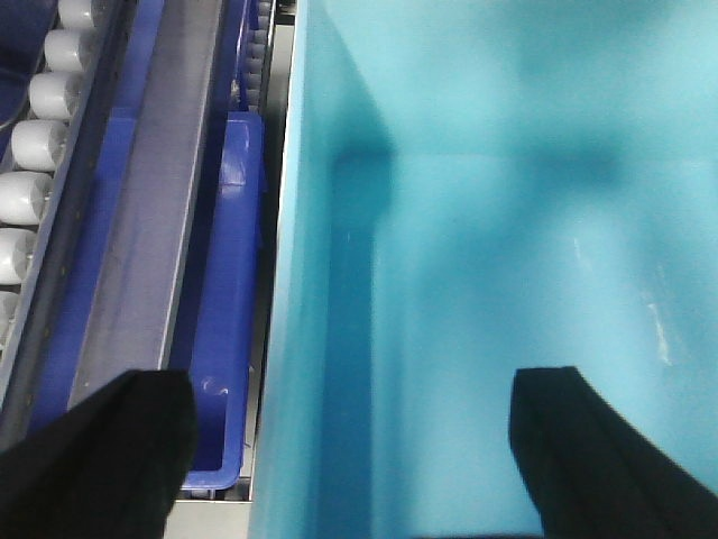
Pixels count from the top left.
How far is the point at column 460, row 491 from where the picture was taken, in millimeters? about 232 mm
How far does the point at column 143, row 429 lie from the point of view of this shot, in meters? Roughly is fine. about 0.09 m
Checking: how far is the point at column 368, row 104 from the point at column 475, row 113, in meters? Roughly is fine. about 0.05 m
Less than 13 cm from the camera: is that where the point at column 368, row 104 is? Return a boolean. false
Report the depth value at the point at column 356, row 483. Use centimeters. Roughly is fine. about 24 cm
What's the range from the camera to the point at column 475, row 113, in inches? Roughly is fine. about 10 in
